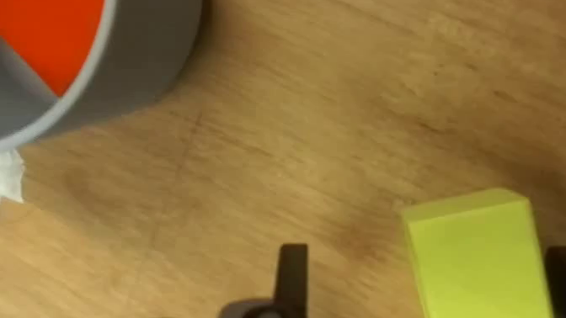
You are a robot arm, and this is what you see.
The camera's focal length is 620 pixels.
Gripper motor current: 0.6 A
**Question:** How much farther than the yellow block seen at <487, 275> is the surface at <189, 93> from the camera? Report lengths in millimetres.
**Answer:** Relative to the camera, the surface at <189, 93> is deeper than the yellow block seen at <487, 275> by 50 mm.

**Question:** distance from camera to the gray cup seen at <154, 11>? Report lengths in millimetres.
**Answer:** In camera coordinates, the gray cup seen at <154, 11> has a depth of 148 mm.

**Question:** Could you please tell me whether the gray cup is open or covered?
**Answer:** Open at the top

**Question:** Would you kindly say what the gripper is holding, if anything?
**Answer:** The gripper does not appear to have a grip on anything.

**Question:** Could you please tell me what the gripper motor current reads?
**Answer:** The gripper motor current reads 0.6 A.

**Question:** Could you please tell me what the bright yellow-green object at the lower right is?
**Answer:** It looks like a plain block with flat faces.

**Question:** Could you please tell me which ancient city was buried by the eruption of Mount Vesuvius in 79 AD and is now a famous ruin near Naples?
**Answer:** That city was Pompeii.

